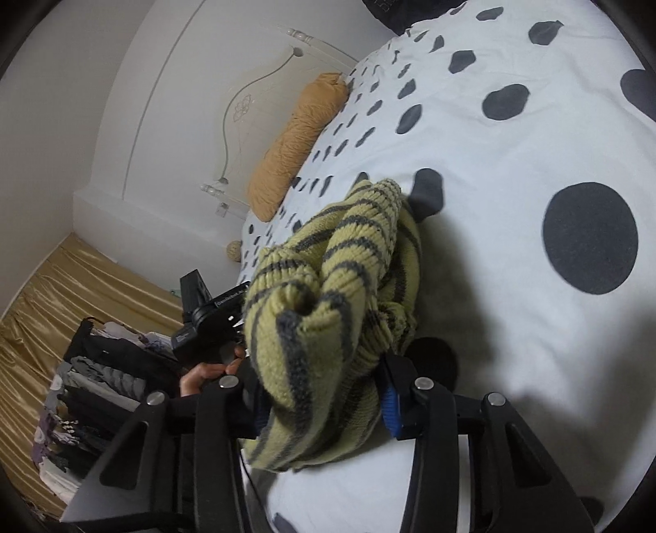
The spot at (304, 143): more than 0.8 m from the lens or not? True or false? True.
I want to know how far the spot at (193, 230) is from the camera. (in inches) Approx. 83.3 in.
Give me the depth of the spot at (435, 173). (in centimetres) Approx. 22.0 cm.
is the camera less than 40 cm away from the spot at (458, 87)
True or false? True.
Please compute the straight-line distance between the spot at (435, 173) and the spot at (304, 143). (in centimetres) Approx. 99.9 cm.
